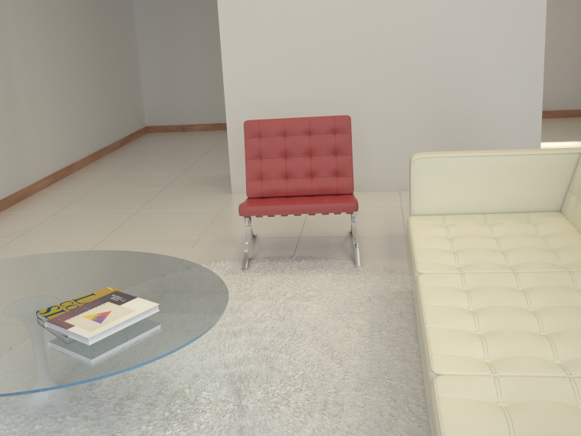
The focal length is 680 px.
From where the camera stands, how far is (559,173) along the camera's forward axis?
333 centimetres

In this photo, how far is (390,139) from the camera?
18.1 feet

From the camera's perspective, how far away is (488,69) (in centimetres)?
527

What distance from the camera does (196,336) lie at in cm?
235

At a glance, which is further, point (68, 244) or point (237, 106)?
point (237, 106)

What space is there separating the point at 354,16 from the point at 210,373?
3.36 m

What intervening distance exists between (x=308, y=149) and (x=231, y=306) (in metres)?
1.29

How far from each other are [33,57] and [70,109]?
2.79 ft

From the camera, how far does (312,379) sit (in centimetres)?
281

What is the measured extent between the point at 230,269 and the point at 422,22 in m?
2.55

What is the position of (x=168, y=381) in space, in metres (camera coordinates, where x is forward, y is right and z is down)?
(2.83, -0.51, 0.68)

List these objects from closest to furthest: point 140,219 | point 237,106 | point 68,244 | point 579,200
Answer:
point 579,200
point 68,244
point 140,219
point 237,106

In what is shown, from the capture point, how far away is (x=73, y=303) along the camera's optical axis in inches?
103

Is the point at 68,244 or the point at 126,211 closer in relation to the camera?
the point at 68,244

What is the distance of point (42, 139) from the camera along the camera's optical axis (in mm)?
6380

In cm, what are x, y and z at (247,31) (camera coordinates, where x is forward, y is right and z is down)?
(539, -35, -150)

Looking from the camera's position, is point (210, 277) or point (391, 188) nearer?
point (210, 277)

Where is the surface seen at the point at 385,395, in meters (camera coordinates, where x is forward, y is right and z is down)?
(2.68, 0.37, 0.69)

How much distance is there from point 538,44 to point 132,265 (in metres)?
3.67

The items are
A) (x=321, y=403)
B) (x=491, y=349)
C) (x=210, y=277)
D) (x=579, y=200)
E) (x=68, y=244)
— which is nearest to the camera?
(x=491, y=349)

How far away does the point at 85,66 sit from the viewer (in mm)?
7347

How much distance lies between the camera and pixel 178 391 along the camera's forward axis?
2756mm

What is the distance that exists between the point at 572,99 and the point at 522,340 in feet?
23.7
